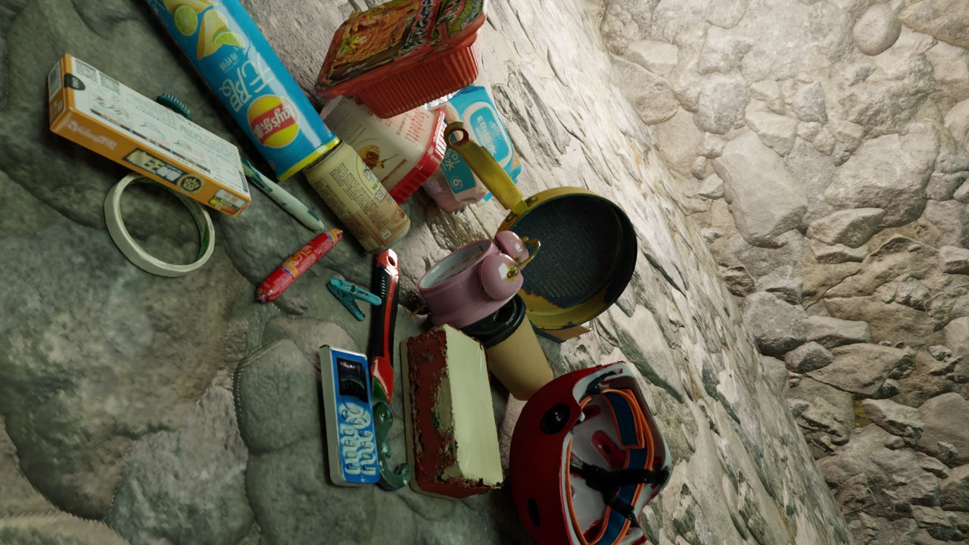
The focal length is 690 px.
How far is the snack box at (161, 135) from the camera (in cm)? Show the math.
Edge pixels: (47, 87), (249, 188)
Physical size parallel to the image plane ≈ 17.7 cm
Apparent size = √((249 − 47)² + (188 − 87)²) = 226 px
Distance from the camera = focal length × physical size / apparent size = 690 × 17.7 / 226 = 54.0 cm
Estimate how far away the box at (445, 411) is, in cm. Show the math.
Edge pixels: (436, 326), (462, 498)
Physical size parallel to the image plane ≈ 18.0 cm
Apparent size = √((462 − 436)² + (498 − 326)²) = 174 px
Distance from the camera = focal length × physical size / apparent size = 690 × 18.0 / 174 = 71.4 cm
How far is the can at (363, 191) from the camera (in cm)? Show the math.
Edge pixels: (323, 155), (394, 244)
Physical size parallel to the image plane ≈ 12.0 cm
Apparent size = √((394 − 323)² + (244 − 155)²) = 114 px
Distance from the camera = focal length × physical size / apparent size = 690 × 12.0 / 114 = 72.6 cm
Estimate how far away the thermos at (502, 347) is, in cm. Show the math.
Edge pixels: (489, 315), (536, 391)
Physical size parallel to the image plane ≈ 11.2 cm
Apparent size = √((536 − 489)² + (391 − 315)²) = 89 px
Distance from the camera = focal length × physical size / apparent size = 690 × 11.2 / 89 = 86.8 cm
